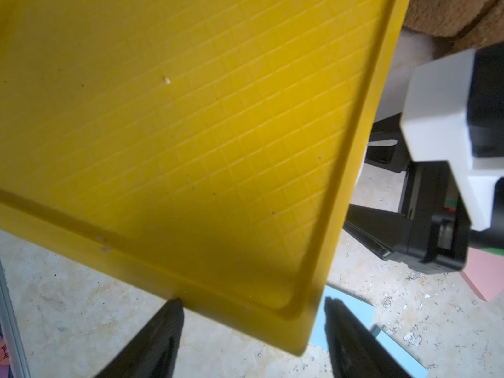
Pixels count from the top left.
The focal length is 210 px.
tool tip to the light blue sticky note at column 360, row 309, distance please I estimate 27.2 cm.
tool tip to the pink sticky note at column 491, row 271, distance please I estimate 38.8 cm.
